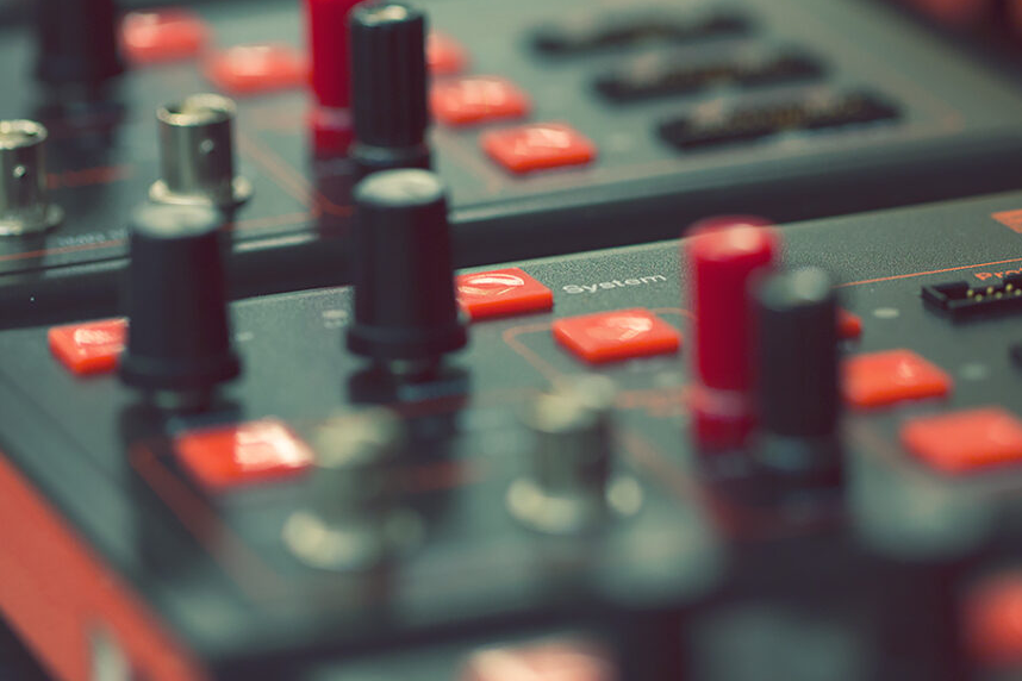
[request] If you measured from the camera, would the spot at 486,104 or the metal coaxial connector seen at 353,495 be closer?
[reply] metal coaxial connector seen at 353,495
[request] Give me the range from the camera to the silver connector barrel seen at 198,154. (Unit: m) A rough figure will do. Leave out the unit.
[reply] 0.45
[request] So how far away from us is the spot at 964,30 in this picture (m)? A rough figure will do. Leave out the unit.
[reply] 0.61
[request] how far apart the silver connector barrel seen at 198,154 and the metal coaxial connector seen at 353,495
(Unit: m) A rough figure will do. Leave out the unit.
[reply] 0.10
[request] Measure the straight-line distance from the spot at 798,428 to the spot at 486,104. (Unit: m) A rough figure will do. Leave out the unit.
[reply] 0.13
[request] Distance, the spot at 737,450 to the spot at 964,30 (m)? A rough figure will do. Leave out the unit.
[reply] 0.24
